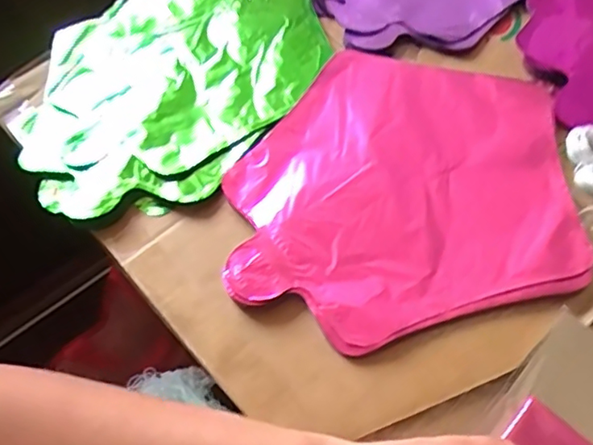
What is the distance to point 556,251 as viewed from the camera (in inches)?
14.19

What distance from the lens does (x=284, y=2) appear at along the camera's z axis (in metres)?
0.537

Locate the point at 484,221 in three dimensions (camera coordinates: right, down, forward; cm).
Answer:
(12.5, -0.1, 38.1)

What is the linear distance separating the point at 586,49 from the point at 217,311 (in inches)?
14.12

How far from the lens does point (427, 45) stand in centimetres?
49.3

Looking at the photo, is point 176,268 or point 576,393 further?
point 176,268

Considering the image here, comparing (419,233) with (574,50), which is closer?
(419,233)

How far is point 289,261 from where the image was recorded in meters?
0.376

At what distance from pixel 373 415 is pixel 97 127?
320 mm

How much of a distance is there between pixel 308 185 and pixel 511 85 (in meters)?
0.179

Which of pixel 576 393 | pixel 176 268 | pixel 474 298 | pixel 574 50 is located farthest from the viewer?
pixel 574 50

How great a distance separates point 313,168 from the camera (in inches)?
16.48

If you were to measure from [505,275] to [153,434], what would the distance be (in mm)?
223

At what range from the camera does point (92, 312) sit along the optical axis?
818 millimetres

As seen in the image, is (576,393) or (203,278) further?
(203,278)

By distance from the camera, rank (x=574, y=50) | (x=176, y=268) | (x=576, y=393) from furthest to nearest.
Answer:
(x=574, y=50) > (x=176, y=268) > (x=576, y=393)

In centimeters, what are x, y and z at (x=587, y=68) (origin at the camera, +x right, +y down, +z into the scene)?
(23.0, -12.1, 45.0)

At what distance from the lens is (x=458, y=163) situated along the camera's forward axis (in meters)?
0.411

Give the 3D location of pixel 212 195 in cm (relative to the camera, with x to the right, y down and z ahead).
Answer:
(-6.1, -1.9, 42.5)

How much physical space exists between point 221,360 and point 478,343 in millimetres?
154

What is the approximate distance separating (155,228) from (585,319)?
0.290 metres

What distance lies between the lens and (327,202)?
0.401 meters

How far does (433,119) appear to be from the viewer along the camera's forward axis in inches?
17.11
